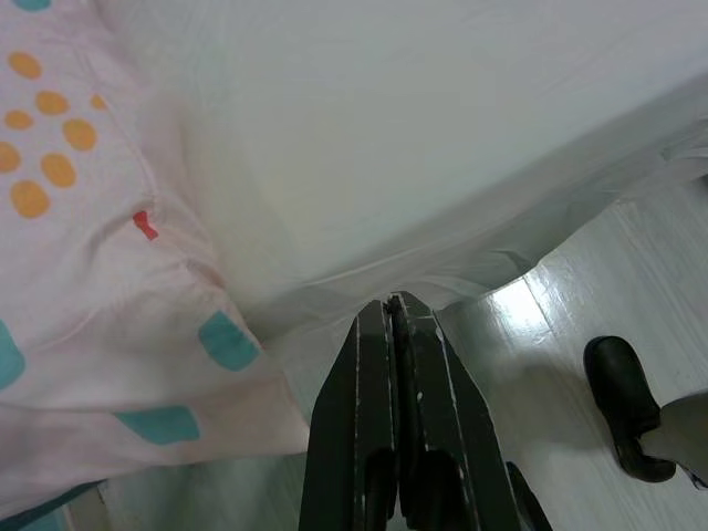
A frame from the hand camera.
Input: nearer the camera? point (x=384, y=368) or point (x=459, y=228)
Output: point (x=384, y=368)
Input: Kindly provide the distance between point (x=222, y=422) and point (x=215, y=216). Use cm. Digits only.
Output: 12.1
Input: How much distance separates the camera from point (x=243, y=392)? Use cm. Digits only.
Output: 24.3
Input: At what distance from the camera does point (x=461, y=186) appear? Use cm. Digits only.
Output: 26.1
